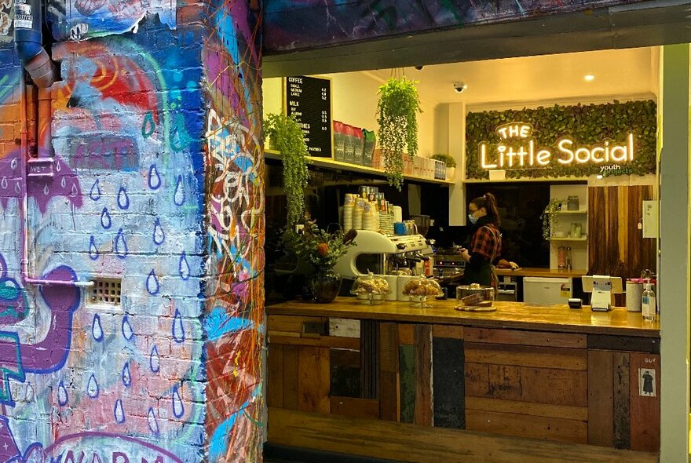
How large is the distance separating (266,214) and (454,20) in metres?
2.96

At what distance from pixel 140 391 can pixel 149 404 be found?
7 centimetres

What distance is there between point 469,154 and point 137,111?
769 cm

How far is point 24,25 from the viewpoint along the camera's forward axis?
2713 mm

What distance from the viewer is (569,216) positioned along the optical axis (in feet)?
30.8

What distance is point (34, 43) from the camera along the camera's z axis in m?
2.75

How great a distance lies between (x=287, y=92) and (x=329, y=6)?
2707 millimetres

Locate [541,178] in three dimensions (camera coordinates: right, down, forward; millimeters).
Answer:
(2784, -753, 9359)

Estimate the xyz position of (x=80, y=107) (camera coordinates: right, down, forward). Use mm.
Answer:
(-1118, -522, 2779)

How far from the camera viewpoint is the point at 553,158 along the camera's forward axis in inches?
367

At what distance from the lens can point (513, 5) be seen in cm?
241

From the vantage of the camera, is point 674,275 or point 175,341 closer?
point 175,341

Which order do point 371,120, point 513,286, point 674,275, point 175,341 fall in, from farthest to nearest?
point 513,286
point 371,120
point 674,275
point 175,341

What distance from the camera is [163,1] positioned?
2.62 meters

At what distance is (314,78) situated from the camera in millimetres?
5680

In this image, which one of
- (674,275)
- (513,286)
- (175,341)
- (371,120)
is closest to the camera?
(175,341)

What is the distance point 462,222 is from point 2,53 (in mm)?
7631

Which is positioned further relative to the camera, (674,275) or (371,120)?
(371,120)

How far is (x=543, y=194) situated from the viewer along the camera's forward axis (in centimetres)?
953

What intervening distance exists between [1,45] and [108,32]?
0.62 m

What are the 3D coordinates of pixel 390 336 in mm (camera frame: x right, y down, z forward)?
(307, 713, 4480)

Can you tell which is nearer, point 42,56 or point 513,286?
point 42,56

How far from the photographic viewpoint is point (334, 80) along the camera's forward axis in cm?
622
